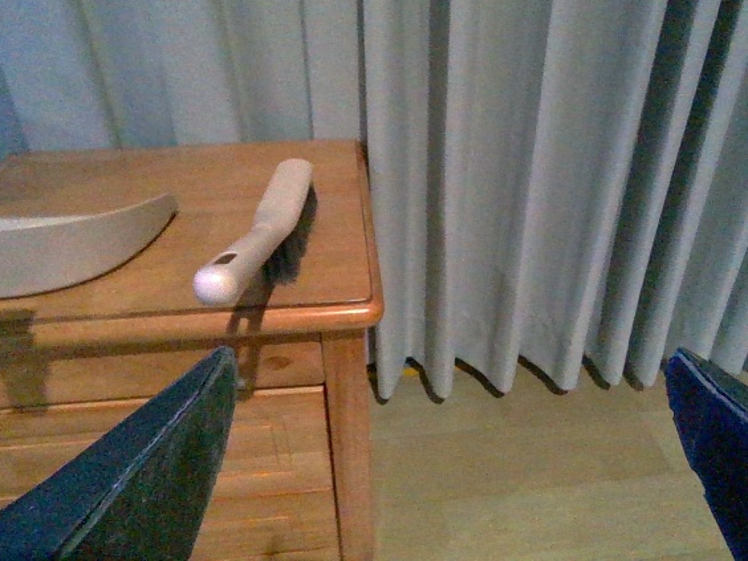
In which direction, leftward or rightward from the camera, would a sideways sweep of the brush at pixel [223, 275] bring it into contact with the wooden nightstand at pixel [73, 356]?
Leftward.
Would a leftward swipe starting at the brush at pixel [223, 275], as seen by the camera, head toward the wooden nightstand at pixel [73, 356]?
Yes.
